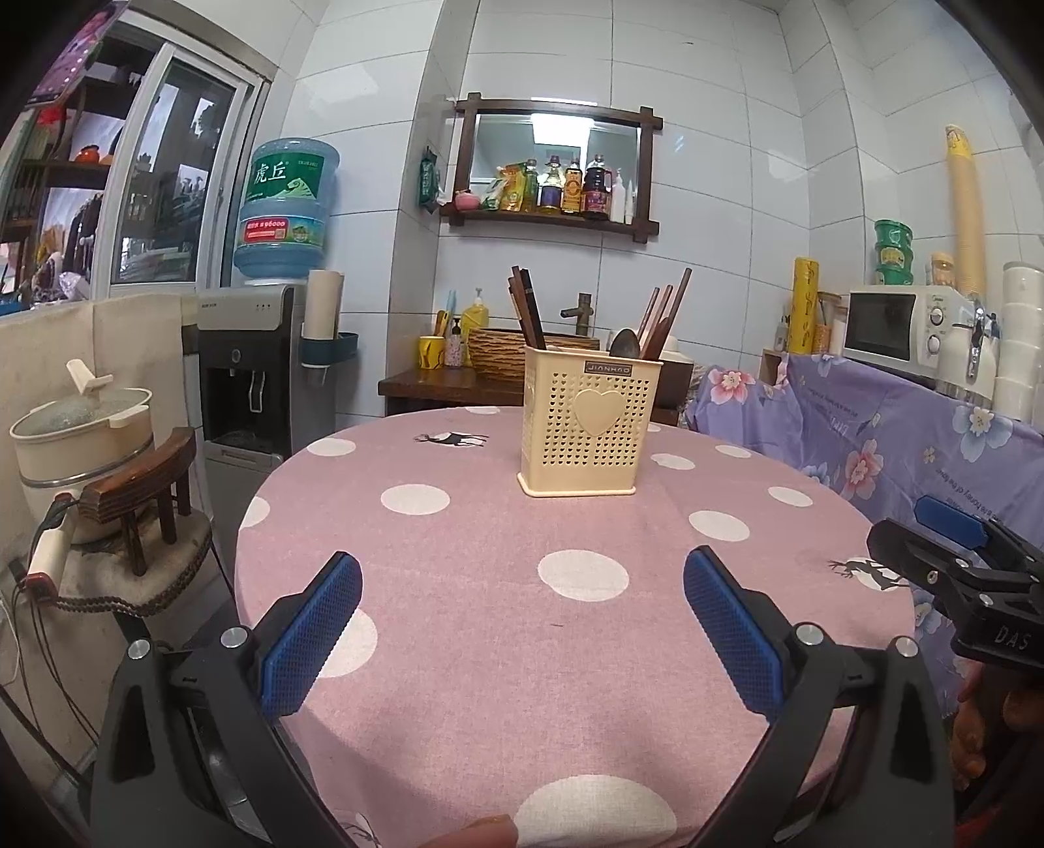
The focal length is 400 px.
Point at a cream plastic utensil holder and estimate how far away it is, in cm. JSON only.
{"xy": [585, 404], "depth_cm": 40.1}
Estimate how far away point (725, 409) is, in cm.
93.1
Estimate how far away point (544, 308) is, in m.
1.369
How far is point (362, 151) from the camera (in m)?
0.875
